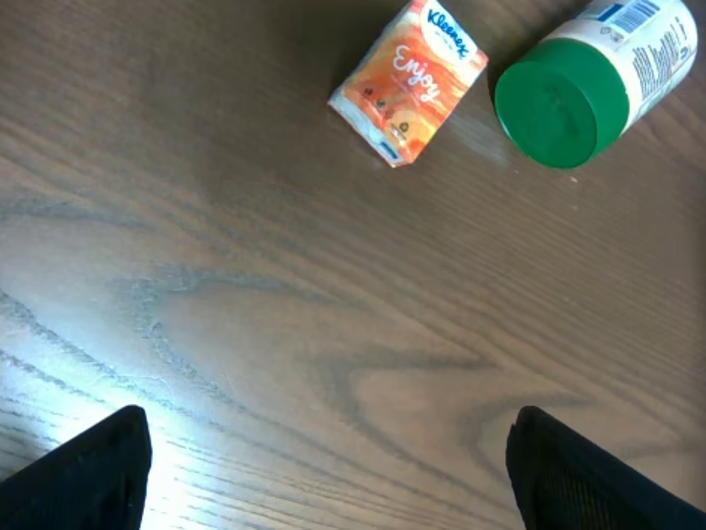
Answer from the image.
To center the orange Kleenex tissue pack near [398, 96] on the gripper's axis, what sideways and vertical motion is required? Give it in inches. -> right: 1.4 inches and up: 1.6 inches
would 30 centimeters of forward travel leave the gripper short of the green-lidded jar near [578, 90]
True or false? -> false
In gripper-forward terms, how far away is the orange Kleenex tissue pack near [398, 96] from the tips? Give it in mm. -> 178 millimeters
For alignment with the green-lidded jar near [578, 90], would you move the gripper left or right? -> right
